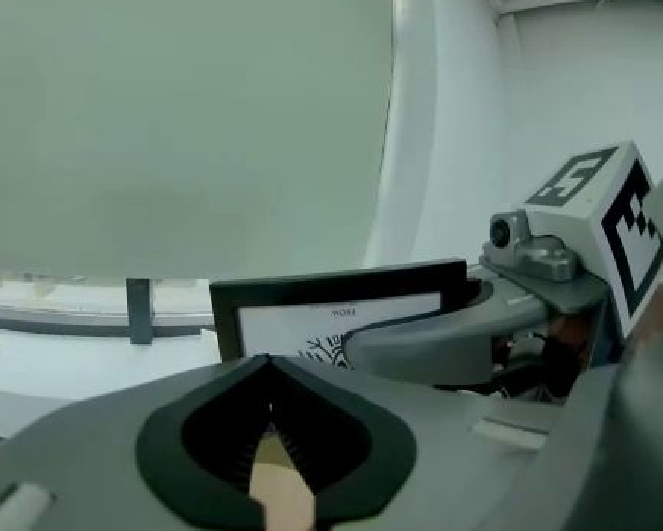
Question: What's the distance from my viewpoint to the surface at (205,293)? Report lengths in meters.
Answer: I'd say 0.951 m.

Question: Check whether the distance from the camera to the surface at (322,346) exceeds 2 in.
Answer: yes

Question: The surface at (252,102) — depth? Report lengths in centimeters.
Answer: 59.9 cm, roughly.

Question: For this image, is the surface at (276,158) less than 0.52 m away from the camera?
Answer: no

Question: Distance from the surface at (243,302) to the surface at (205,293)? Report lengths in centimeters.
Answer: Somewhere around 97.9 cm.

